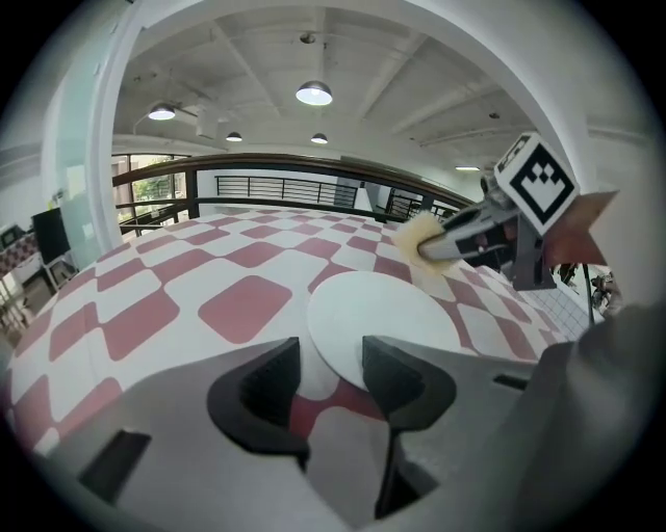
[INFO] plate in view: YES
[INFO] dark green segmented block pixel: Not in the image
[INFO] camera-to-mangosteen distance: Not found
